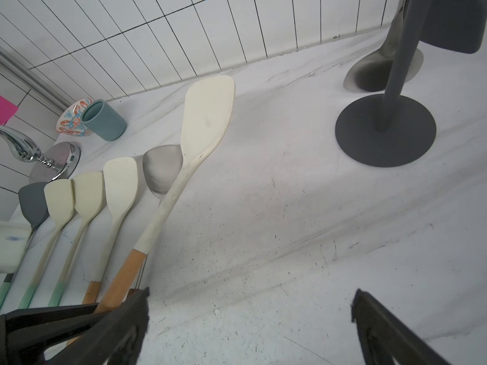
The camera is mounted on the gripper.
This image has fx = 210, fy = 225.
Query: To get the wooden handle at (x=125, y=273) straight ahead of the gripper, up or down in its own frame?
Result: down
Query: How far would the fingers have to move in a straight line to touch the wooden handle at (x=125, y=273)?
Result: 17.4 cm
